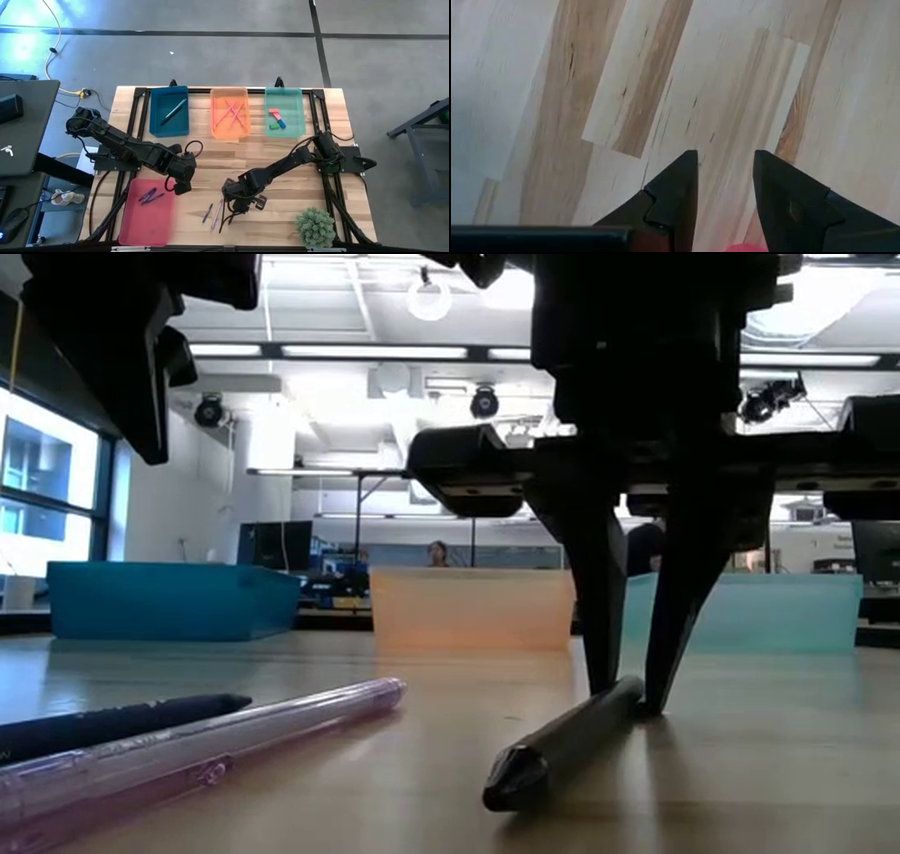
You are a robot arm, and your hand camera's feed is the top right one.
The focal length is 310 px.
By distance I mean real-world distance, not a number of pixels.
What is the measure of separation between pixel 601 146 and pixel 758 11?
0.470 ft

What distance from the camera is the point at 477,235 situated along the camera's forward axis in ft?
0.122

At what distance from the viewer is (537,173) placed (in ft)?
0.741

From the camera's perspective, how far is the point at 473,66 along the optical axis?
224 mm

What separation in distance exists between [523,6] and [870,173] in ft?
0.884

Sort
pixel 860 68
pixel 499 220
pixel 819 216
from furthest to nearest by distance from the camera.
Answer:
pixel 499 220, pixel 860 68, pixel 819 216

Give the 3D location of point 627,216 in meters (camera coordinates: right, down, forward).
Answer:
(-0.009, 0.018, 0.064)

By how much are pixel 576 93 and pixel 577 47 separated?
32 mm

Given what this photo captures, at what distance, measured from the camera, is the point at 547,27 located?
21.8 cm

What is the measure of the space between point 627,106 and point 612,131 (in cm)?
2.0

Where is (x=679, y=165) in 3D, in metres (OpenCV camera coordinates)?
(0.002, 0.011, 0.092)

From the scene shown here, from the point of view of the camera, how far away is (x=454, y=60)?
22.5cm

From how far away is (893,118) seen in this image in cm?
20.6

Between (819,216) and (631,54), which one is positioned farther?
(631,54)

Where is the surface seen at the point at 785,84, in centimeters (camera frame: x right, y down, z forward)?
(7.7, -2.9, 21.0)

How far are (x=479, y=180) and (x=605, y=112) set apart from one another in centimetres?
10.1

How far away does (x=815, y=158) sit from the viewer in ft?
0.696

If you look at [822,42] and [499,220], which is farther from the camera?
[499,220]

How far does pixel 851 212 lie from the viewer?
62 millimetres

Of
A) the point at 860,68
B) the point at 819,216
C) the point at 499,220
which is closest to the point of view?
the point at 819,216

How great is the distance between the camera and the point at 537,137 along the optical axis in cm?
22.4

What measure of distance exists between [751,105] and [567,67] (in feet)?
0.427

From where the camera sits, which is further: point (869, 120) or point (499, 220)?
point (499, 220)
